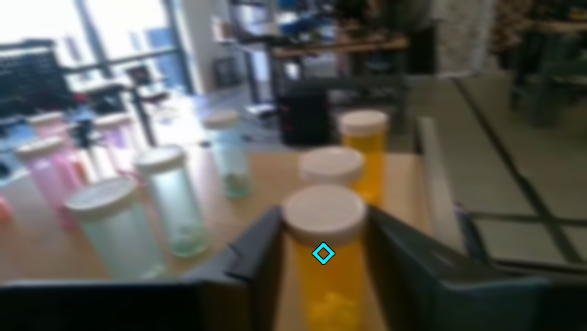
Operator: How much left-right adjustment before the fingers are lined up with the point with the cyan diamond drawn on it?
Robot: 0.3 centimetres to the left
